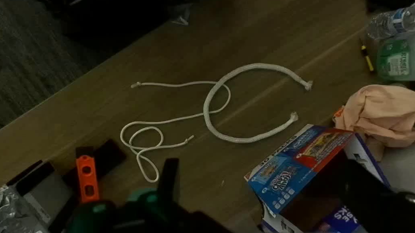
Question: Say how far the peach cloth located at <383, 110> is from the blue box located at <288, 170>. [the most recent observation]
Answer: 301mm

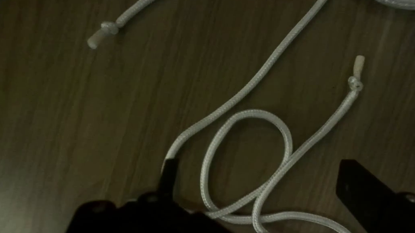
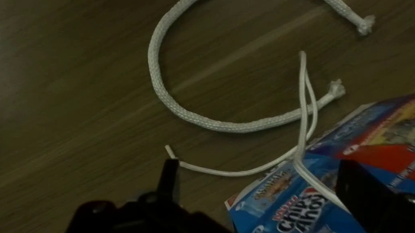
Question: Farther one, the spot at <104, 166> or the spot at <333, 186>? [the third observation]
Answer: The spot at <104, 166>

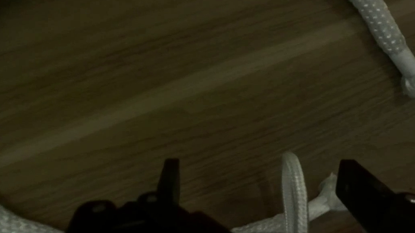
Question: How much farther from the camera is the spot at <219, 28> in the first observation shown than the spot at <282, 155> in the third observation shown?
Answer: 356mm

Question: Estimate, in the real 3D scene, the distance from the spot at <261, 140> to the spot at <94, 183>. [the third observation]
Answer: 233mm

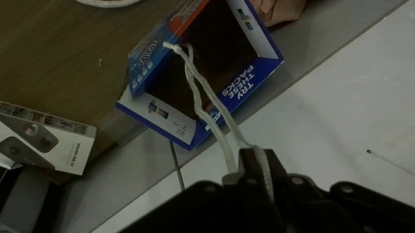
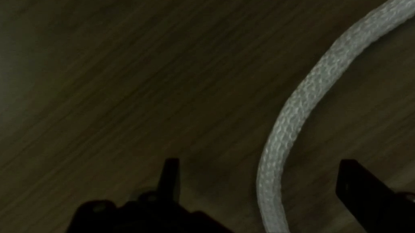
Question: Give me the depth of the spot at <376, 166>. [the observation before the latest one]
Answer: 339mm

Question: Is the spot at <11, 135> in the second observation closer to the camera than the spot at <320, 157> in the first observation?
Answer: Yes

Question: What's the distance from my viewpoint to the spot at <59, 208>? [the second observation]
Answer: 228mm

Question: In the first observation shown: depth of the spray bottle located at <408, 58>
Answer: 748mm

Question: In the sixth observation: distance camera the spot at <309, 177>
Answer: 178mm

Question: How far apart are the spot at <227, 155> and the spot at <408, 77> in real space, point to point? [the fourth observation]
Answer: 132mm

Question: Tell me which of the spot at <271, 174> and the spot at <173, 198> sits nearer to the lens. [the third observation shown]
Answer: The spot at <173, 198>

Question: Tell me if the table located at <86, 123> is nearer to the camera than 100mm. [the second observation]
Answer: No

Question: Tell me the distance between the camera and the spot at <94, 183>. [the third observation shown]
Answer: 390mm

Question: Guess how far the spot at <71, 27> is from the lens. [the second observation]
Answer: 230mm

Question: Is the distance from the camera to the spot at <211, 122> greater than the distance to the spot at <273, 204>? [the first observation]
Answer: Yes

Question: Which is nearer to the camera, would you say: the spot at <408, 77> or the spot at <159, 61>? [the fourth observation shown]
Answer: The spot at <159, 61>

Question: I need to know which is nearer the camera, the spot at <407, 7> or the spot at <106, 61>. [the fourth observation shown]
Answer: The spot at <106, 61>

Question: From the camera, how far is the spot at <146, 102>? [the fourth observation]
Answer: 175mm

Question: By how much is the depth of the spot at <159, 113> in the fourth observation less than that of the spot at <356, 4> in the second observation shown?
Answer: 63mm

